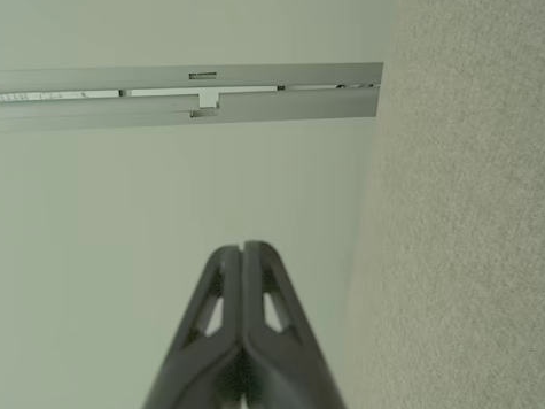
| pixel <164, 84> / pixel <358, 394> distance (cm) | 41.7 |
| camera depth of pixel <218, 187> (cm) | 77.1 |
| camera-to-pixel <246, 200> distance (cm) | 79.0 |
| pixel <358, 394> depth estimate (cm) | 46.8 |
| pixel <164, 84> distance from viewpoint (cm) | 67.9 |
